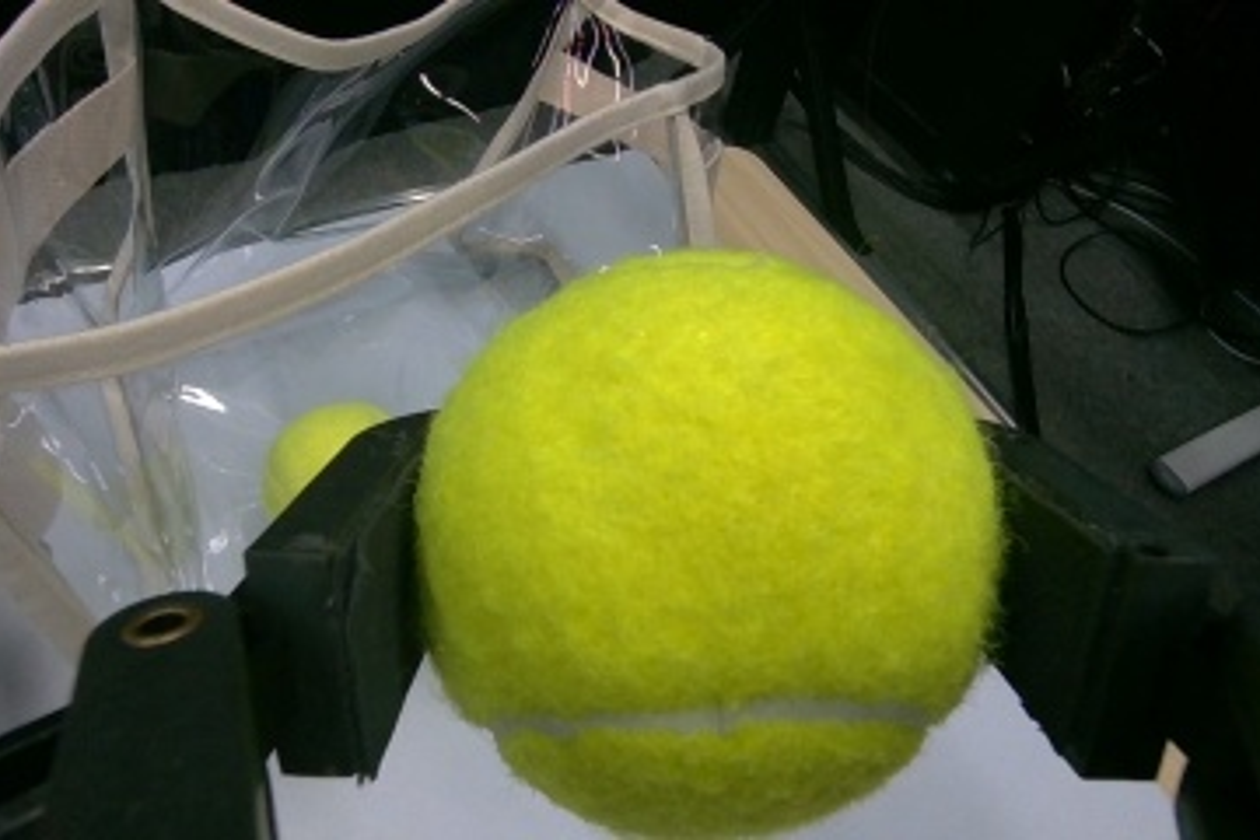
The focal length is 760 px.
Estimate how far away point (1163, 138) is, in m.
1.681
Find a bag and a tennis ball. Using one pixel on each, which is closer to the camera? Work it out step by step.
Bag: at (197, 309), depth: about 14.7 cm
Tennis ball: at (712, 523), depth: about 6.8 cm
Comparison: 6.8 < 14.7
Closer: tennis ball
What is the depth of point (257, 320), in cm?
15.6
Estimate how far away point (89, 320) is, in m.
0.387
